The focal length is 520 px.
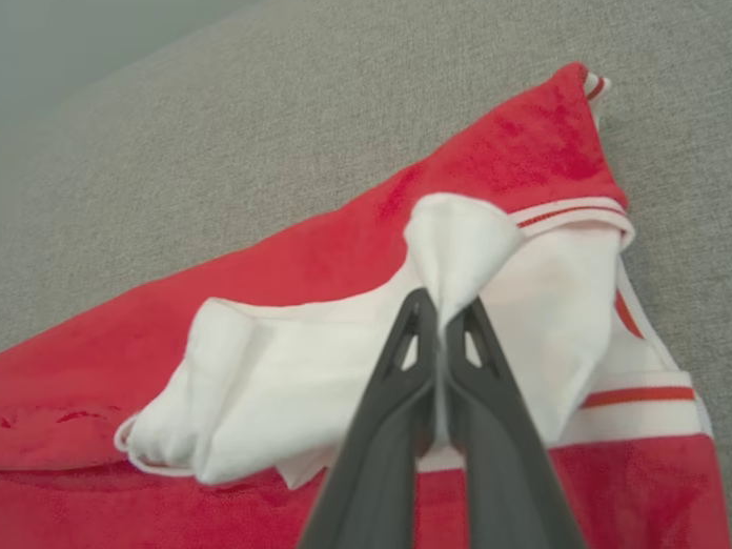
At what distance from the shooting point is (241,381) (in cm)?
13.2

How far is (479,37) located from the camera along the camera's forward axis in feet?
0.809

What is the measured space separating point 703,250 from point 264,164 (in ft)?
0.664

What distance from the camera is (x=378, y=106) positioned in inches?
9.98

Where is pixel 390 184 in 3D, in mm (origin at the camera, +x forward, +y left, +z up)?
(202, -9, 35)

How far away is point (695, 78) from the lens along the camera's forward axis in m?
0.182

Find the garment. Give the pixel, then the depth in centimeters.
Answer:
(255, 514), 18.6 centimeters

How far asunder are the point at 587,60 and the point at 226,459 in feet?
0.661

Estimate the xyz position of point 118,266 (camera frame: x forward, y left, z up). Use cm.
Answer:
(28.8, 13.1, 0.4)

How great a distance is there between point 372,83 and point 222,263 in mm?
117

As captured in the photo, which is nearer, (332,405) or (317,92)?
(332,405)

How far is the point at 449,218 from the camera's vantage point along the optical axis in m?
0.090

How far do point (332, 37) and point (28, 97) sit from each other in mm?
815

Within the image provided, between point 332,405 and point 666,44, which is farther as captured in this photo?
point 666,44

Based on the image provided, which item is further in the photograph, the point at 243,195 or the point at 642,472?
the point at 243,195

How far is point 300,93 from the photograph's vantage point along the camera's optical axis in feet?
0.948

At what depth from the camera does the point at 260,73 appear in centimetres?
32.1

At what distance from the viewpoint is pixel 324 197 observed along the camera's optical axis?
0.239 meters
